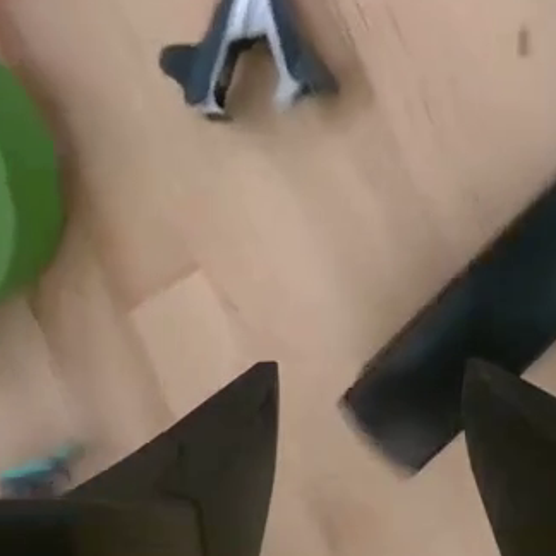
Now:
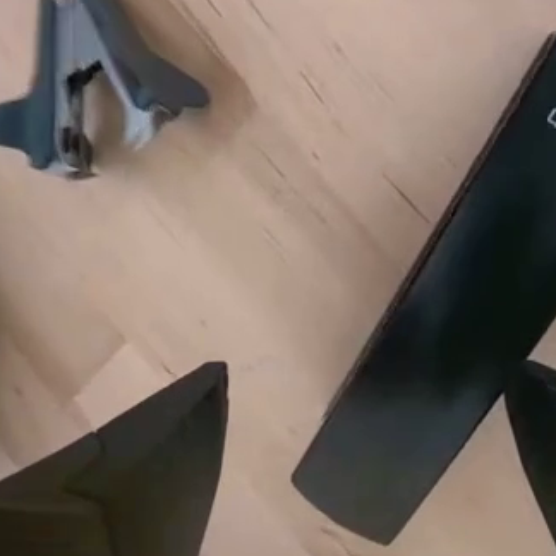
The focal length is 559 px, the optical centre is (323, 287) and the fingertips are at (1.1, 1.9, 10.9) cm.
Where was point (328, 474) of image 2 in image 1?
[367, 411]
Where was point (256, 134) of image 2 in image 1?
[367, 125]
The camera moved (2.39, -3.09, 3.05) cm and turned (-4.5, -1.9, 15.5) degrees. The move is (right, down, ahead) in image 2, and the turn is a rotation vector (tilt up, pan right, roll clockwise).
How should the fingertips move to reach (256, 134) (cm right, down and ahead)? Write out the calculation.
Same point in image 1: (367, 125)
Lens distortion: small
Without the rotation = (367, 125) rotated by (4.5, 1.9, -15.5) degrees = (335, 68)
Parallax in x = 335 - 256 = 79 px
Pixels from centre = 335 - 323 = 12 px
Depth = (focal length * move right - pixels from centre * move ahead) / parallax = (559 * 2.39 - 12 * 3.05) / 79 = (1336.01 - 36.6) / 79 = 1299.41 / 79 = 16.4 cm
Right of the camera = (x - centre x) * depth / focal length = (256 - 323) * 16.4 / 559 = -2.0 cm
Down from the camera = (y - centre y) * depth / focal length = (134 - 287) * 16.4 / 559 = -4.5 cm
Offset = (right, down, depth) - fingertips = (-2.0, -4.5, 16.4) - (1.1, 1.9, 10.9) = (-3.1, -6.4, 5.5) cm
Between the fingers? no
